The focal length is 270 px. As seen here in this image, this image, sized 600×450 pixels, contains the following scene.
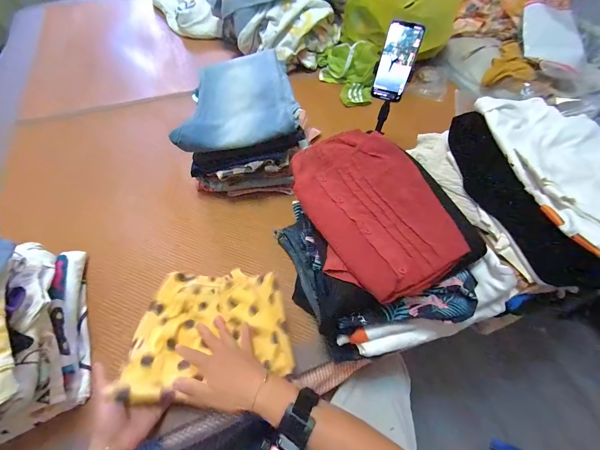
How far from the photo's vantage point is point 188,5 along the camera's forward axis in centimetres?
102.8

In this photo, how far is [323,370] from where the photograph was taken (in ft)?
1.679

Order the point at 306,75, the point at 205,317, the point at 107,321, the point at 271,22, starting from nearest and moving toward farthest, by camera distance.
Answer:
1. the point at 205,317
2. the point at 107,321
3. the point at 271,22
4. the point at 306,75

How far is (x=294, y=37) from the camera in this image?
2.917ft

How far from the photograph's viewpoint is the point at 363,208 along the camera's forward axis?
46.0 cm

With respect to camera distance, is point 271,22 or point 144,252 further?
point 271,22

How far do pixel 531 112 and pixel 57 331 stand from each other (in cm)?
88.8

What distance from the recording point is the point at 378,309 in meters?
0.419

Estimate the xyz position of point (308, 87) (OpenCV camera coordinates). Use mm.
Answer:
(28, -470, 928)

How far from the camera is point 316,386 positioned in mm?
514

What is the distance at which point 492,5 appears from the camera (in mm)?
1010

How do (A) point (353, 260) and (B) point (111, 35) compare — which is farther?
(B) point (111, 35)

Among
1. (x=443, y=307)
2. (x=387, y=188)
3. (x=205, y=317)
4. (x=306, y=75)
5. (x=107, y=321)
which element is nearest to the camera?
(x=443, y=307)

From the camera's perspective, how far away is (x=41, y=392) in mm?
380

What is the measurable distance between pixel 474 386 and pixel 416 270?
0.635 metres

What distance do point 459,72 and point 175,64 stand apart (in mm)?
1025

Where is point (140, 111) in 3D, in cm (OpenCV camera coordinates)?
(-51.0, -36.3, 86.3)

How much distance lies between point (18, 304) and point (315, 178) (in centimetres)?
47.9

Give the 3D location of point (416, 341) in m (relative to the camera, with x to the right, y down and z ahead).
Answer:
(0.184, 0.183, 0.426)

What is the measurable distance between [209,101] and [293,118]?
221 millimetres

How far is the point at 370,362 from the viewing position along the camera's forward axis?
0.538 metres

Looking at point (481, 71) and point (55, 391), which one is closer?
point (55, 391)

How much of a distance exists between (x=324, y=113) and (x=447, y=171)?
510mm
